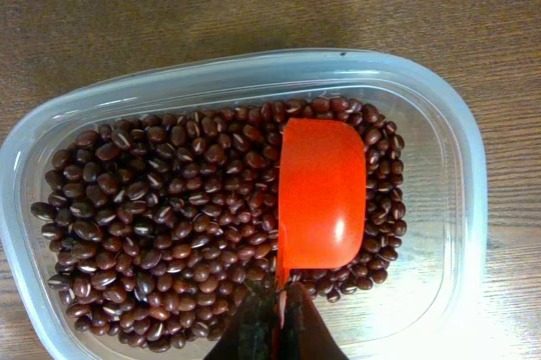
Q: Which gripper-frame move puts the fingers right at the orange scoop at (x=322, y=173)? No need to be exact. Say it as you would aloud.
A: thirteen millimetres right, then twenty-seven millimetres up, then twenty-nine millimetres forward
